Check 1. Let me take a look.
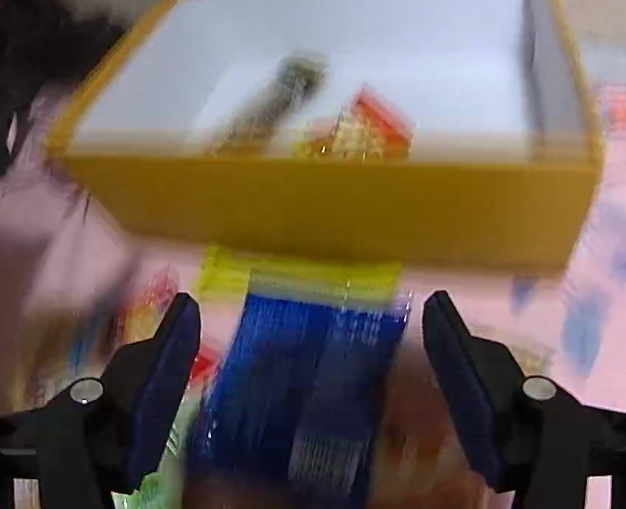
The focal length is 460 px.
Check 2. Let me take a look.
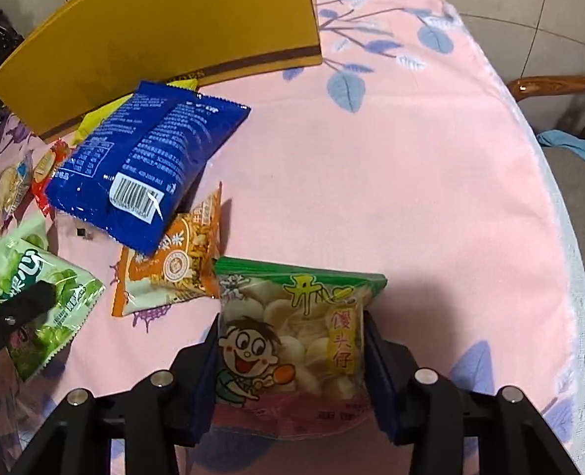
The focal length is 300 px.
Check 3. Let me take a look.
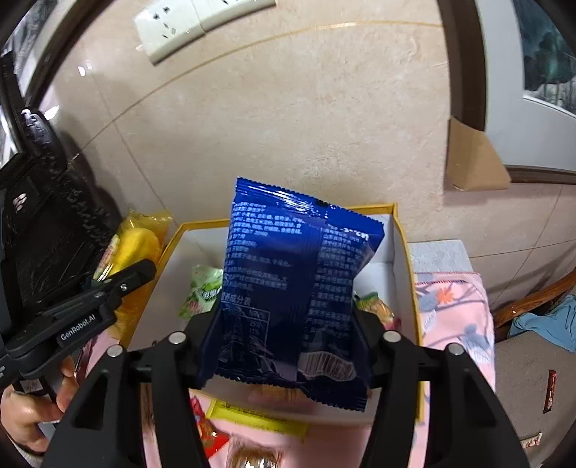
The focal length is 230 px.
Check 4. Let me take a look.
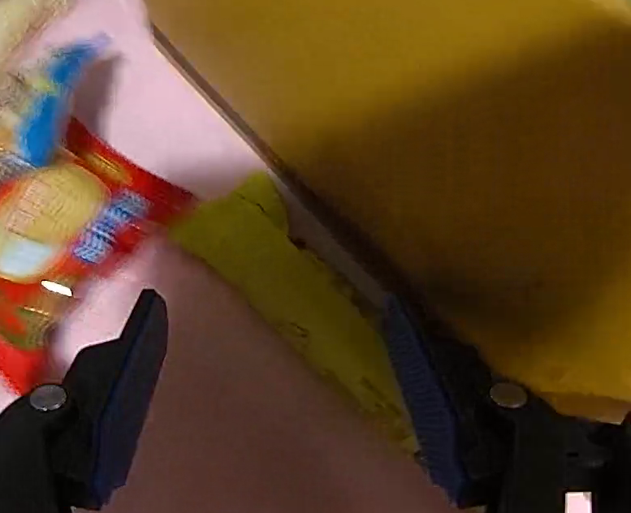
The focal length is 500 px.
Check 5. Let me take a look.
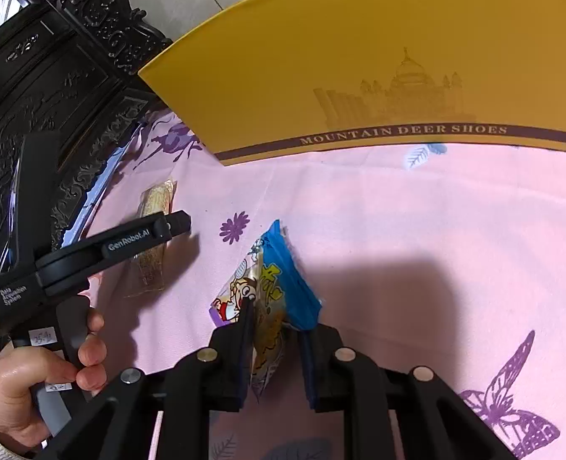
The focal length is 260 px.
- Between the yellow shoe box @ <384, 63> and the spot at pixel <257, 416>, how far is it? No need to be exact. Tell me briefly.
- Straight line: 191mm.
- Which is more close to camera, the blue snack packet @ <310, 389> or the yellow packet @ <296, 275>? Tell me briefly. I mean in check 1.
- The blue snack packet.
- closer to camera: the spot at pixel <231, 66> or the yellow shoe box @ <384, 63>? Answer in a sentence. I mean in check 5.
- The yellow shoe box @ <384, 63> is nearer.
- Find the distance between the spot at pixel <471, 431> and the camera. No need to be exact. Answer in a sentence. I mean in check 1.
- I'd estimate 84mm.
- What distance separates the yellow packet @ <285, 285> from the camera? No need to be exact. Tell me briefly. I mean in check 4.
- 140mm from the camera.
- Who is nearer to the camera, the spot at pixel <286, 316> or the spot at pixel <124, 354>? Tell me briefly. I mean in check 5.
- The spot at pixel <286, 316>.
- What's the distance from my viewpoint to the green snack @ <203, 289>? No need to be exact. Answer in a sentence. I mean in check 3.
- I'd say 303mm.
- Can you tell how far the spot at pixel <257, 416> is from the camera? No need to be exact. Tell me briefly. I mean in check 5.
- 106mm from the camera.
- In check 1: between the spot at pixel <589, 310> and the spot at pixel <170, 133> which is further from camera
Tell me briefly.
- the spot at pixel <170, 133>
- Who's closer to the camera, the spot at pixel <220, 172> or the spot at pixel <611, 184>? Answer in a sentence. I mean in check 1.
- The spot at pixel <220, 172> is nearer.
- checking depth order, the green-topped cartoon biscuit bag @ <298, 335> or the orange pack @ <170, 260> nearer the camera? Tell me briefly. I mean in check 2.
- Should be the green-topped cartoon biscuit bag.
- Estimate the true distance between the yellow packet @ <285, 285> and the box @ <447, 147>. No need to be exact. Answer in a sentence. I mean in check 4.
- That's roughly 68mm.
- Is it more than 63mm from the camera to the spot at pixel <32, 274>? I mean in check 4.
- yes
